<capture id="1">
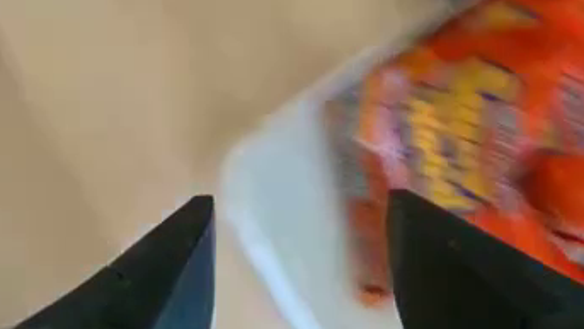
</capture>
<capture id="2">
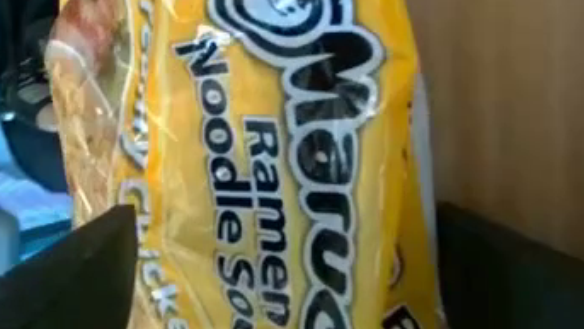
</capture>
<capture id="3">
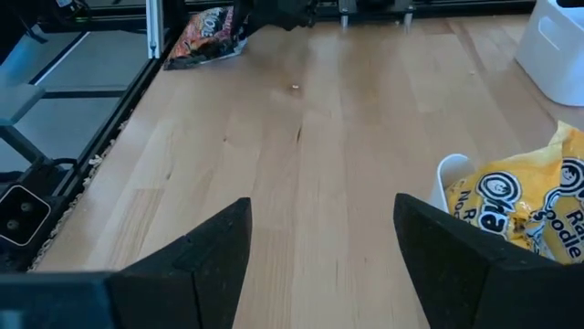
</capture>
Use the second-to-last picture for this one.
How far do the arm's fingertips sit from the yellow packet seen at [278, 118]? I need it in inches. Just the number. 1.5
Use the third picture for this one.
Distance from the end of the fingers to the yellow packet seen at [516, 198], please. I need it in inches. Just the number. 5.0
